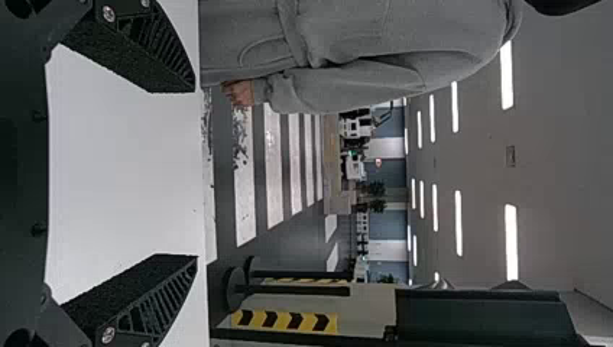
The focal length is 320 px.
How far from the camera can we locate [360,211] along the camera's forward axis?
1022.5cm

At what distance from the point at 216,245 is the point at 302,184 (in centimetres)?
268.3

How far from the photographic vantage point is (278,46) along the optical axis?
2.382 feet

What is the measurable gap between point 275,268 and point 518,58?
354.3 centimetres

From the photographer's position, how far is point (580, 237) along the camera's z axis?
248.7 cm

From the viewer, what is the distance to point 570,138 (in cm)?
258.1

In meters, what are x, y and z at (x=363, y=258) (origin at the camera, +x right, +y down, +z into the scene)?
(1.694, 2.794, 10.196)

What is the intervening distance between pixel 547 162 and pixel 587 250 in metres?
0.87

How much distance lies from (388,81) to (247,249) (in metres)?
2.29

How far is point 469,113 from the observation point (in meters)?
5.28

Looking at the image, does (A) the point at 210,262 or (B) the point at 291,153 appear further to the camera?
(B) the point at 291,153

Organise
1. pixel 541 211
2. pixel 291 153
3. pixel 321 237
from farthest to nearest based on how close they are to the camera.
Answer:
pixel 321 237, pixel 291 153, pixel 541 211

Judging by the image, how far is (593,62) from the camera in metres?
2.31

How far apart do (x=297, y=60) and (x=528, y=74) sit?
345.7cm

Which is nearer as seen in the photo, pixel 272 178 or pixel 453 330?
pixel 453 330

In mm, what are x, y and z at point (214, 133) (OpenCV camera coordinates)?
(-679, -270, 2203)

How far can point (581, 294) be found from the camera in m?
2.49

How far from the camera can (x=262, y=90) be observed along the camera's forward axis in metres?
0.82

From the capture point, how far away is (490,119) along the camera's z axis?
4.31 meters

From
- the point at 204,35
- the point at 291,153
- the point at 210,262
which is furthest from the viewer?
the point at 291,153

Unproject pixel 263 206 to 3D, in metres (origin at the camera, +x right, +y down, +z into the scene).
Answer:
(-0.471, 0.336, 3.115)

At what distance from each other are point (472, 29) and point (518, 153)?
350.2 centimetres
